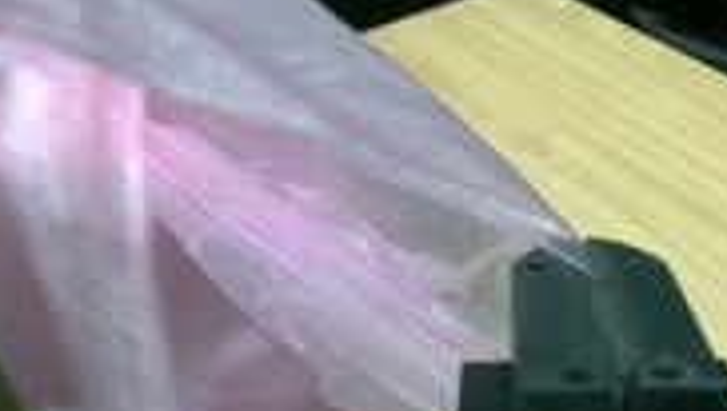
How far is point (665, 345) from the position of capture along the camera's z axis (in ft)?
0.271

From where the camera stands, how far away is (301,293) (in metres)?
0.154

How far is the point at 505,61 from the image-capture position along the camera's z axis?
72.3 cm

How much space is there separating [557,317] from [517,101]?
0.597 m

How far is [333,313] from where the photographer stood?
149 mm

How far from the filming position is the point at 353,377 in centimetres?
14.4

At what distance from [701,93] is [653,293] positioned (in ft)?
1.999

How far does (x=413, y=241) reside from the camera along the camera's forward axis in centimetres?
15.6

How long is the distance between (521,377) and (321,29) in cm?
13.0

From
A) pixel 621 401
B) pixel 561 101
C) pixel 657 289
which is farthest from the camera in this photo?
pixel 561 101

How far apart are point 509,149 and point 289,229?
473mm

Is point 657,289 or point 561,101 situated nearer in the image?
point 657,289

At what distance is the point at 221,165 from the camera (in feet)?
0.577

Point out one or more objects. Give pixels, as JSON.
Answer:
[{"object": "bag", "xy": [185, 249]}]

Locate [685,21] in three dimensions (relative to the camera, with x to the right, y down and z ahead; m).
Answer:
(0.720, -0.413, 1.873)

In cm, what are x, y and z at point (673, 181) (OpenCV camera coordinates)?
(21.1, -1.7, 56.7)

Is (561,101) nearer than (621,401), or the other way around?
(621,401)

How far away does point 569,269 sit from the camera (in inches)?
4.34
